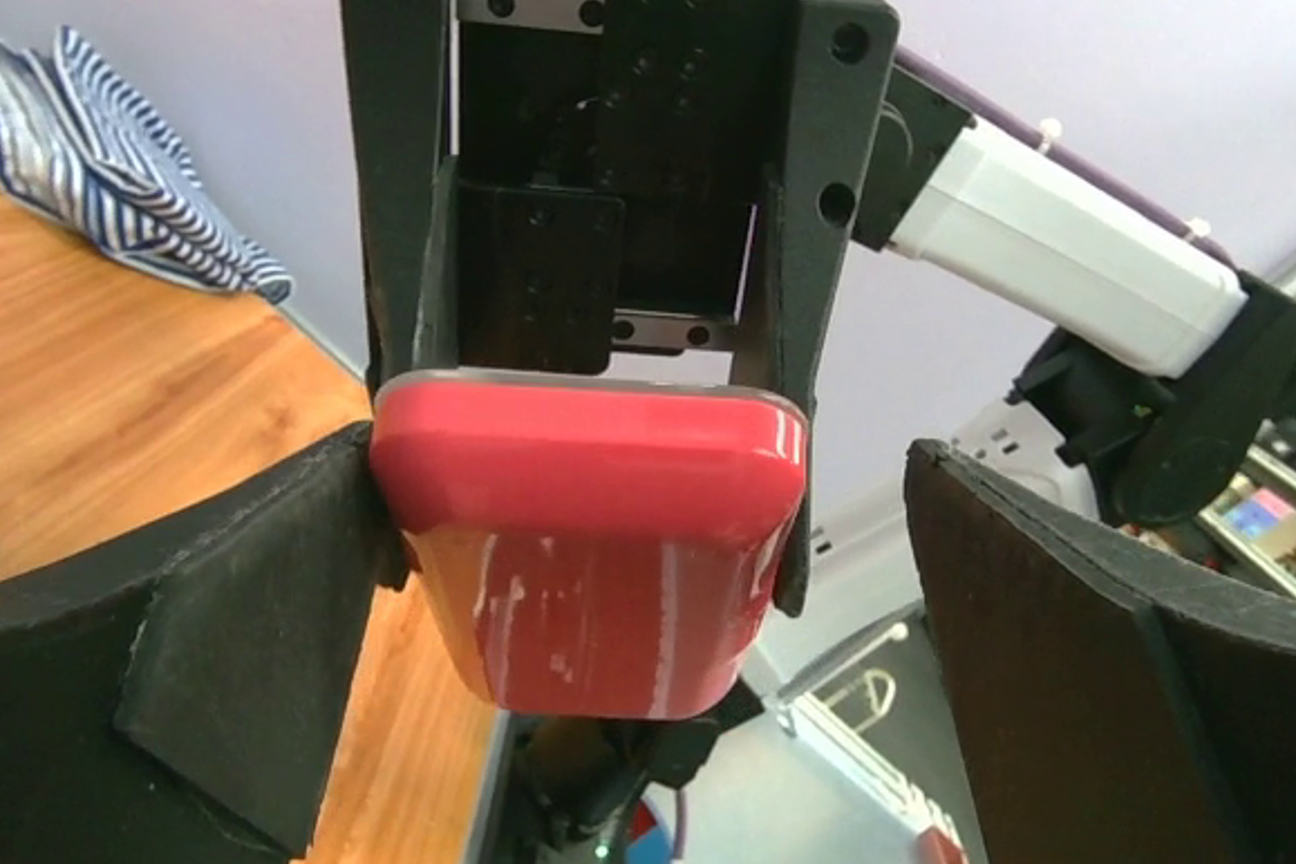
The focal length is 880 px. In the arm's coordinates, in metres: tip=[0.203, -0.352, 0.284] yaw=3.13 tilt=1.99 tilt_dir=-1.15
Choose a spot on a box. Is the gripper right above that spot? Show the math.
Box: pixel (594, 547)
Where the gripper would land: (461, 626)
Offset right in the picture: about -0.002 m
Offset up in the picture: about -0.026 m (measured in the arm's xy plane; from this camera angle, the point appears above the landing spot)
Picture right, in the arm's axes = (cos(yaw), sin(yaw)) = (cos(3.13), sin(3.13)) = (-1.000, 0.012)
Picture up, in the arm's axes = (-sin(yaw), cos(yaw)) = (-0.012, -1.000)
Move = offset right * picture right + offset up * picture up = -0.002 * (-1.000, 0.012) + (-0.026) * (-0.012, -1.000) = (0.002, 0.026) m
Goal = tip + move = (0.203, -0.352) + (0.002, 0.026) = (0.205, -0.326) m
Length of the move = sqrt(0.002^2 + 0.026^2) = 0.026 m
Lined up (within 0.02 m)? 0.026 >= 0.02, so no
